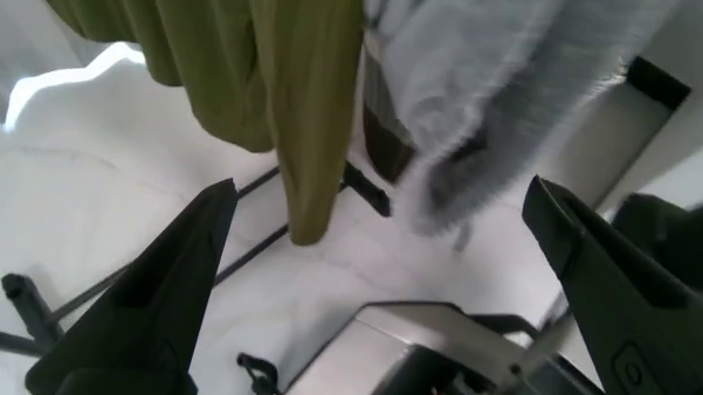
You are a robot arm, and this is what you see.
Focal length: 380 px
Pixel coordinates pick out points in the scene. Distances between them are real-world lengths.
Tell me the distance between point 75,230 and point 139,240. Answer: approx. 5.6 inches
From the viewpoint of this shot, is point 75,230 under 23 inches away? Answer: no
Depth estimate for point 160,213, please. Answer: approx. 35.1 inches
